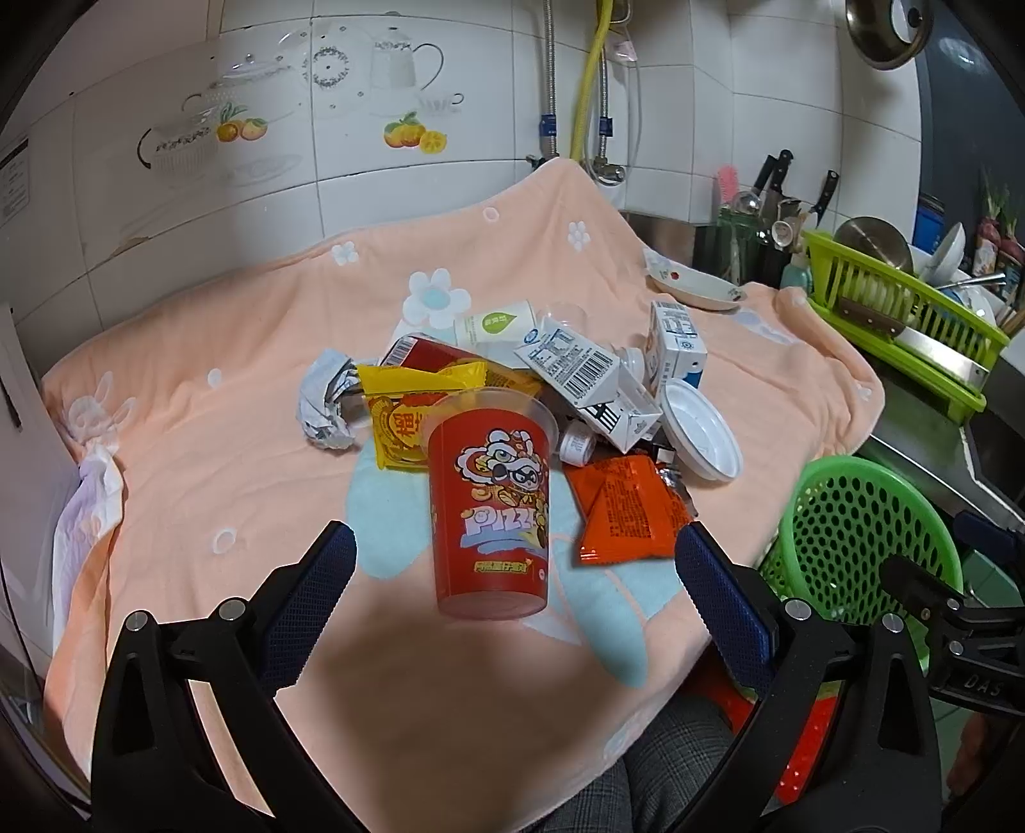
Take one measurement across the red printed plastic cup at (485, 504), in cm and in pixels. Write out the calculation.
Actual size ≈ 6.4 cm
Opposite edges: (430, 504), (549, 504)
Size in pixels = 549 - 430 = 119 px
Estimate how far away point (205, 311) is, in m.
0.35
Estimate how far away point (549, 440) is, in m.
0.26
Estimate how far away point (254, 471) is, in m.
0.29
